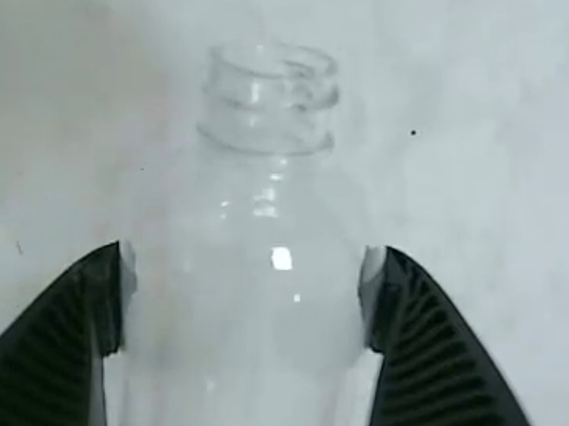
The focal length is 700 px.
> Tell me whether the point at (121, 227) is closer to the camera than the point at (405, 301). (yes/no)
no
> Q: distance between the point at (416, 173) and the point at (121, 227)? I need it in cm. Leave out the unit.
8
> distance camera the point at (446, 225)
I need it in cm. Leave out the unit.
19
